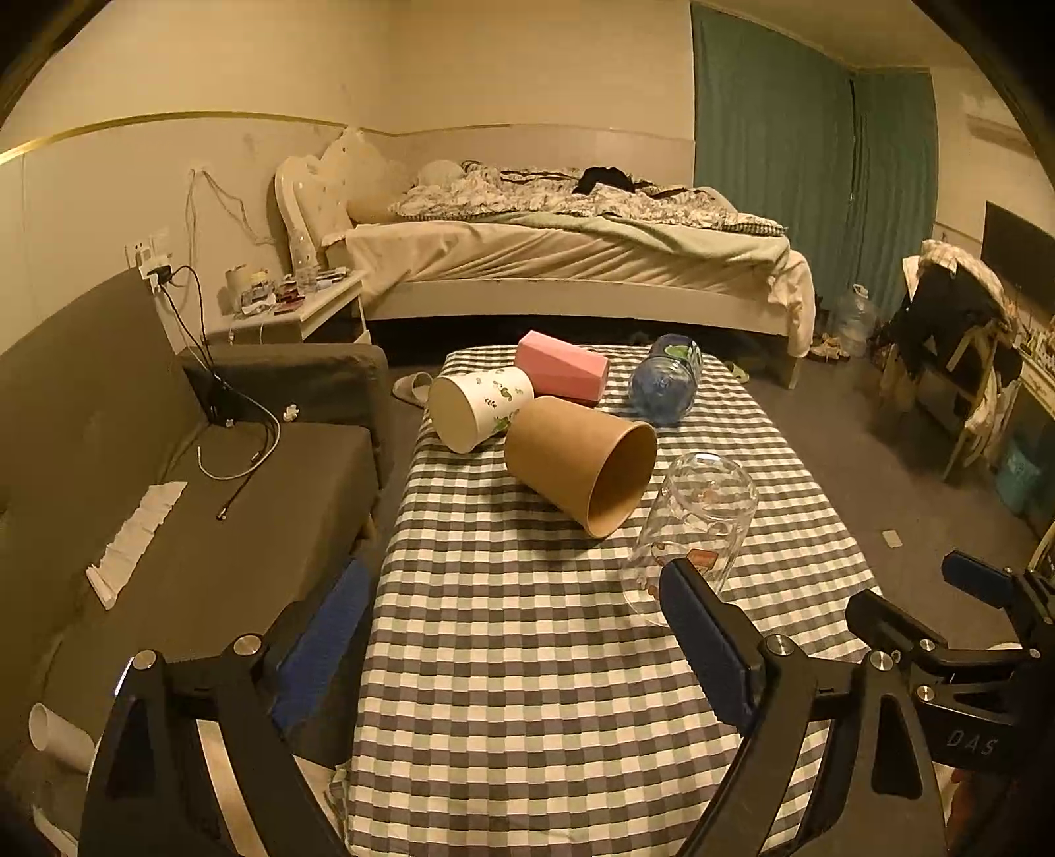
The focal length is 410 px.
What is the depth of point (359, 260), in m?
1.339
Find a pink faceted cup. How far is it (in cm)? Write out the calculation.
Pixel: (560, 374)
Edges: (515, 356), (605, 387)
Size in pixels = sqrt((605 - 515)**2 + (387 - 356)**2) = 95 px
Real size ~ 10.2 cm
Depth = focal length * real size / size in pixels = 410 * 10.2 / 95 = 44.0 cm
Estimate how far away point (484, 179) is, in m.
1.484
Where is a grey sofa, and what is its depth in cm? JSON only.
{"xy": [197, 475], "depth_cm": 65.7}
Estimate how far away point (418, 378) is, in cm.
147.1
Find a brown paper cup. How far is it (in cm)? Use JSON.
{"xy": [580, 462], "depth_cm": 25.9}
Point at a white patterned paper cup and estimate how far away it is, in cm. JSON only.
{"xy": [477, 406], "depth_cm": 33.8}
